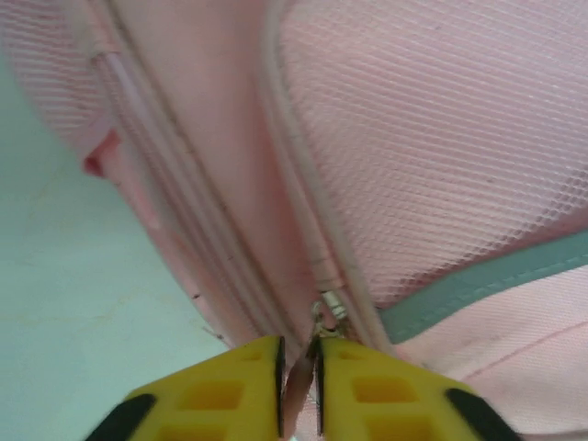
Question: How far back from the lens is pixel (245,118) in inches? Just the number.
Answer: 3.5

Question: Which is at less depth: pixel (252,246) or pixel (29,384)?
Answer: pixel (252,246)

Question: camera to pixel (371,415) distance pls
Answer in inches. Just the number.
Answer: 2.3

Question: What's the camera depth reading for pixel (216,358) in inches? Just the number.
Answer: 3.1

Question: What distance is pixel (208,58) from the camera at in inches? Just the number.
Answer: 3.5

